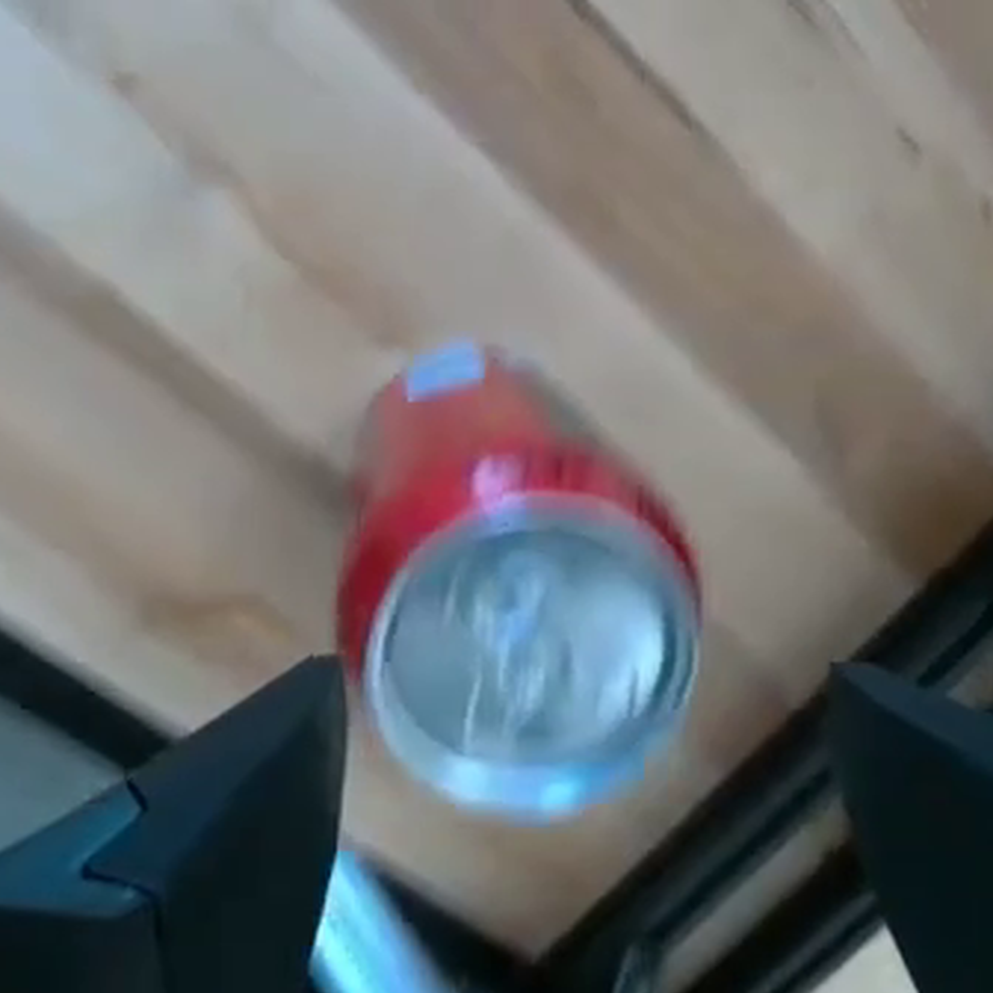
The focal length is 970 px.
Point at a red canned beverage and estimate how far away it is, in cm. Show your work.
Location: (518, 589)
Opposite edges: (374, 719), (624, 468)
Apparent span = sqrt((624 - 374)^2 + (719 - 468)^2) = 354 px
Real span ≈ 5.7 cm
Depth = focal length * real span / apparent span = 970 * 5.7 / 354 = 15.6 cm
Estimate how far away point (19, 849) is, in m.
0.06
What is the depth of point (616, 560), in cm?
15.3
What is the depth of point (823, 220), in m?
0.26
